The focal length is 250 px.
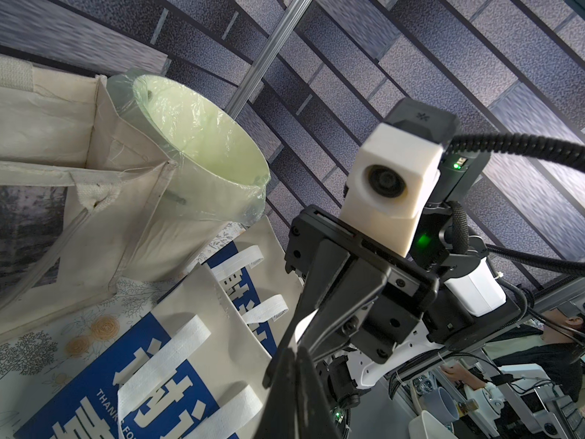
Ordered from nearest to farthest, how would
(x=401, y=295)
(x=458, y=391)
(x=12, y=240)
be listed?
1. (x=401, y=295)
2. (x=12, y=240)
3. (x=458, y=391)

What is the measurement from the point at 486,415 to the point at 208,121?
1.527 m

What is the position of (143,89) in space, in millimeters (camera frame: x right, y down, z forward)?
(-234, -192, 386)

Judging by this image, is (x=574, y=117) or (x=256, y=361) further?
(x=574, y=117)

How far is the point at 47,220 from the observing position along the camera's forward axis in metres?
0.276

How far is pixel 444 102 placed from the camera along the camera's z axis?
65.0cm

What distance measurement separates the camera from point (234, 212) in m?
0.418

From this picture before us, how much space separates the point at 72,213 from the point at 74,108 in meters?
0.125

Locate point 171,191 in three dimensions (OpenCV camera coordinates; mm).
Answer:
(-175, -37, 356)

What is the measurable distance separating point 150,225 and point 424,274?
0.382 m

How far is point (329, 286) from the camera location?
0.145 m

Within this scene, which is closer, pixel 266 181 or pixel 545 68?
pixel 266 181

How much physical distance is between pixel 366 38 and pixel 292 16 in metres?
0.230

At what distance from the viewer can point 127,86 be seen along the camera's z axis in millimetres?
342

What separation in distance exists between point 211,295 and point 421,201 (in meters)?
0.233

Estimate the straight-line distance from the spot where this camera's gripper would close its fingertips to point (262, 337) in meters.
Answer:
0.310

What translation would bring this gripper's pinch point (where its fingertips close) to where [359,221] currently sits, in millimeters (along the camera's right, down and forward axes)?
(46, -49, 74)

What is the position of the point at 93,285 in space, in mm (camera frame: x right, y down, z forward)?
(-323, 101, 400)

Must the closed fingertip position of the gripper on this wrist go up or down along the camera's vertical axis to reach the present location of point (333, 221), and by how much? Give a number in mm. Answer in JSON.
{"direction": "up", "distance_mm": 49}

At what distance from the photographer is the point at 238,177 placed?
554mm

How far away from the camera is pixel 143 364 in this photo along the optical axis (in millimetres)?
267

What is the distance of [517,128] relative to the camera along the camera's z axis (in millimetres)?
610

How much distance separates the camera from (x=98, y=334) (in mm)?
399

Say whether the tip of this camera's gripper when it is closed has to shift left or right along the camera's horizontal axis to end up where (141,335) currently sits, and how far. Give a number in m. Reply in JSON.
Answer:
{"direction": "left", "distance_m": 0.165}

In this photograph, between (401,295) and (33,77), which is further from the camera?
(33,77)

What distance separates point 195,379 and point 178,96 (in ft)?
1.524

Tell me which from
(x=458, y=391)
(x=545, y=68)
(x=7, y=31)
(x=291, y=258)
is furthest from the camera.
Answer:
(x=458, y=391)
